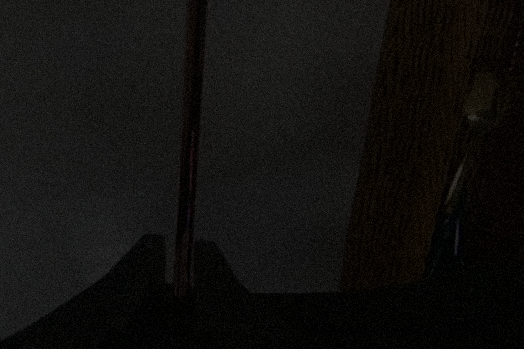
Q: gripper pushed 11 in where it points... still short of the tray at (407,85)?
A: No
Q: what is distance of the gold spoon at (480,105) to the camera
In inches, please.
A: Its depth is about 13.8 in.
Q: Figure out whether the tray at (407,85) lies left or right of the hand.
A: Should be right.
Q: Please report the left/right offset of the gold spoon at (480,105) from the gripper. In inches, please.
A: It's 7.3 in to the right.
